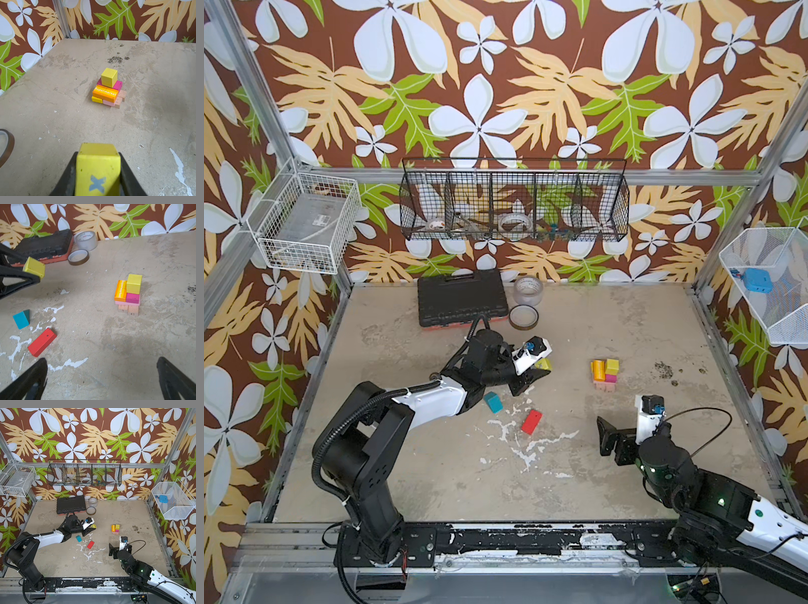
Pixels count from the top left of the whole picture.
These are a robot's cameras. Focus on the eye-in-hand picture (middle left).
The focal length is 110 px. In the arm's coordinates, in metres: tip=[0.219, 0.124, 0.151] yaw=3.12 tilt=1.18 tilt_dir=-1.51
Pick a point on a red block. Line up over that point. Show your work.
Red block: pixel (42, 342)
Where the gripper would land: (115, 384)
Error right in the image ≈ -0.163 m
Error up in the image ≈ 0.079 m
Image right, in the arm's axes = (cos(yaw), sin(yaw)) = (cos(3.12), sin(3.12)) = (-1.000, 0.022)
Image up, in the arm's axes = (-sin(yaw), cos(yaw)) = (-0.022, -1.000)
Move = error right * image right + error up * image up = -0.163 * (-1.000, 0.022) + 0.079 * (-0.022, -1.000) = (0.161, -0.083) m
Goal = tip + move = (0.219, 0.124) + (0.161, -0.083) = (0.380, 0.041) m
Distance to move = sqrt(0.161^2 + (-0.083)^2) = 0.181 m
Lined up before moving (within 0.02 m)? 0.181 >= 0.02, so no
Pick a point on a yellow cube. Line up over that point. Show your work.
Yellow cube: pixel (134, 284)
Where the gripper would land: (115, 384)
Error right in the image ≈ 0.062 m
Error up in the image ≈ 0.156 m
Image right, in the arm's axes = (cos(yaw), sin(yaw)) = (cos(3.12), sin(3.12)) = (-1.000, 0.022)
Image up, in the arm's axes = (-sin(yaw), cos(yaw)) = (-0.022, -1.000)
Move = error right * image right + error up * image up = 0.062 * (-1.000, 0.022) + 0.156 * (-0.022, -1.000) = (-0.065, -0.155) m
Goal = tip + move = (0.219, 0.124) + (-0.065, -0.155) = (0.154, -0.031) m
Distance to move = sqrt((-0.065)^2 + (-0.155)^2) = 0.168 m
Lined up before moving (within 0.02 m)? 0.168 >= 0.02, so no
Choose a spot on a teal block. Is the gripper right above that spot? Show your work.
Teal block: pixel (22, 319)
Where the gripper would land: (115, 384)
Error right in the image ≈ -0.246 m
Error up in the image ≈ 0.144 m
Image right, in the arm's axes = (cos(yaw), sin(yaw)) = (cos(3.12), sin(3.12)) = (-1.000, 0.022)
Image up, in the arm's axes = (-sin(yaw), cos(yaw)) = (-0.022, -1.000)
Move = error right * image right + error up * image up = -0.246 * (-1.000, 0.022) + 0.144 * (-0.022, -1.000) = (0.243, -0.149) m
Goal = tip + move = (0.219, 0.124) + (0.243, -0.149) = (0.462, -0.025) m
Distance to move = sqrt(0.243^2 + (-0.149)^2) = 0.285 m
Lined up (within 0.02 m)? 0.285 >= 0.02, so no
